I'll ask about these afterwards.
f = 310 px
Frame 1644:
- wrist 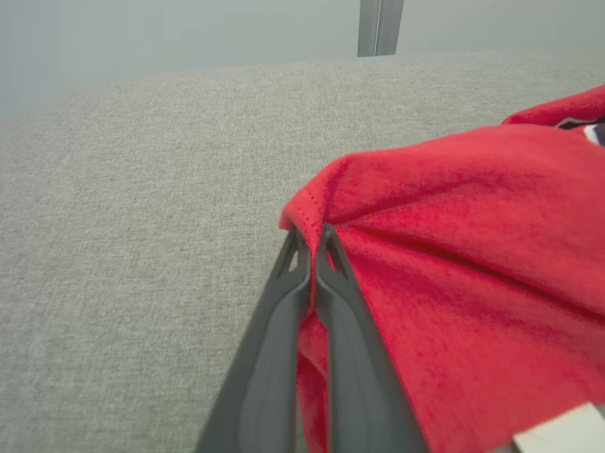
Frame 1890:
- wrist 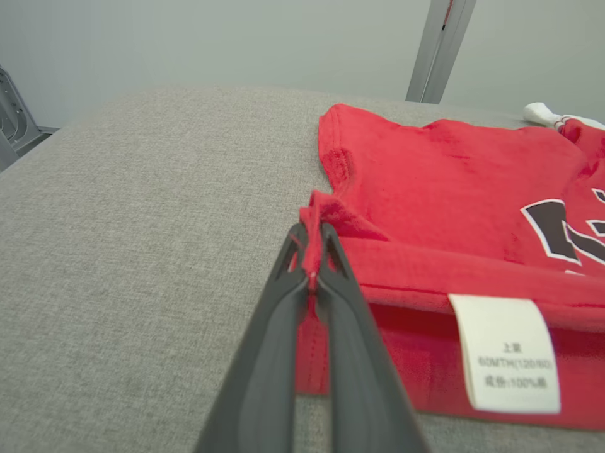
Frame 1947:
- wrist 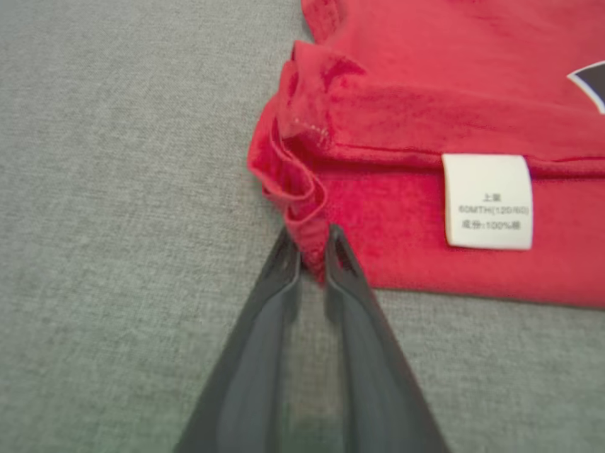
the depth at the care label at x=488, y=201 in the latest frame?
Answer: 95 millimeters.
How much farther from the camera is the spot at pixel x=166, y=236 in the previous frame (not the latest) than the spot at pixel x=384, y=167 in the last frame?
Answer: 72 millimeters.
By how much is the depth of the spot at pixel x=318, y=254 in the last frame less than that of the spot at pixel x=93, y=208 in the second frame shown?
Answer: 111 millimeters.
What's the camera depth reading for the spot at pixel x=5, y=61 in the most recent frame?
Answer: 151 millimeters.
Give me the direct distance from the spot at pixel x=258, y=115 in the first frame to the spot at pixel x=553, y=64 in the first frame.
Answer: 246 millimeters.
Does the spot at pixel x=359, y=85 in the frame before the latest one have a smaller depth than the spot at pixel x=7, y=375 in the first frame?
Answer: No.
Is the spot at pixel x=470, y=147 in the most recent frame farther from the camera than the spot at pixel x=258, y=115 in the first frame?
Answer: No.
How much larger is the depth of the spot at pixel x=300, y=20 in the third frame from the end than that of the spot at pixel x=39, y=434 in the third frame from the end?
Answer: 415 millimeters.
